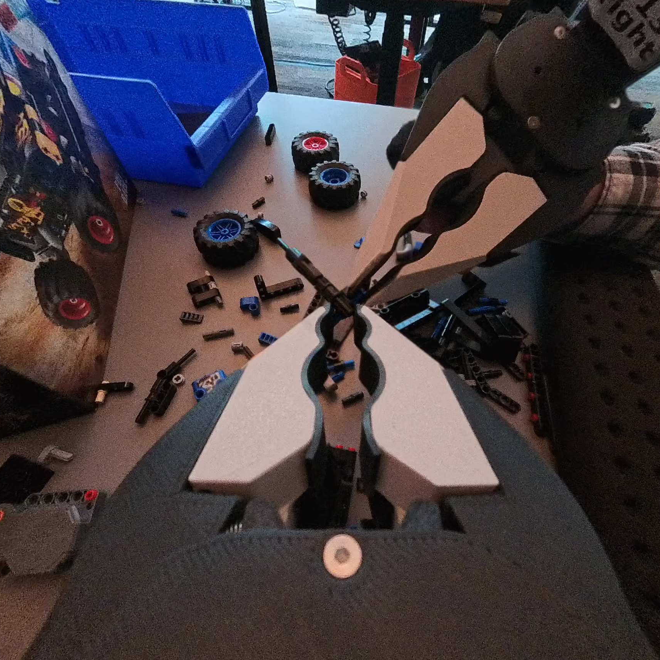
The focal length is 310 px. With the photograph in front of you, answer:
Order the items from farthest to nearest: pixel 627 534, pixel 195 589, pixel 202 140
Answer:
pixel 202 140, pixel 627 534, pixel 195 589

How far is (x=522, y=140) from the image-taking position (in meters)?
0.148

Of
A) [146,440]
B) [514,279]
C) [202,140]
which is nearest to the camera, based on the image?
[146,440]

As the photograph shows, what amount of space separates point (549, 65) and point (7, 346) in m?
0.299

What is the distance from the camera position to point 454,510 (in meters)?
0.056

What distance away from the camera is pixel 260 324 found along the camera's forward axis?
0.262 m

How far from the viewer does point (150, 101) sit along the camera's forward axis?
28.6 centimetres

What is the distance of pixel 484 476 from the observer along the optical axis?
0.062 meters

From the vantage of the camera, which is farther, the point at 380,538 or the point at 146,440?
the point at 146,440

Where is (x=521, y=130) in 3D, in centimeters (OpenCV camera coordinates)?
(9.1, -9.3, 14.5)

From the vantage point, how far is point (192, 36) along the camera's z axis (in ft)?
1.360

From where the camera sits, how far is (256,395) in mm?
85

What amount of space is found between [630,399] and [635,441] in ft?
0.096

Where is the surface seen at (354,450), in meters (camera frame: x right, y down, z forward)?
(0.016, 0.077, 0.191)

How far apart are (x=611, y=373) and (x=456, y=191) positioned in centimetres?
16.6

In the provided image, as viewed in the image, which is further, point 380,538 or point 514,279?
point 514,279

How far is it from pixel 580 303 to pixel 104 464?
361 millimetres

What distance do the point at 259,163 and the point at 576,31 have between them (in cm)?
32.4

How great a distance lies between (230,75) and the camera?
0.437 meters

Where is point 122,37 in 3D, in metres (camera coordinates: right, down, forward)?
(-0.268, -0.378, 0.435)

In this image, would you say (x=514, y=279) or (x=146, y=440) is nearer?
(x=146, y=440)

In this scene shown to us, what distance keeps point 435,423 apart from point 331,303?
0.085 m

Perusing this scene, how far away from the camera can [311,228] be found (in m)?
0.326
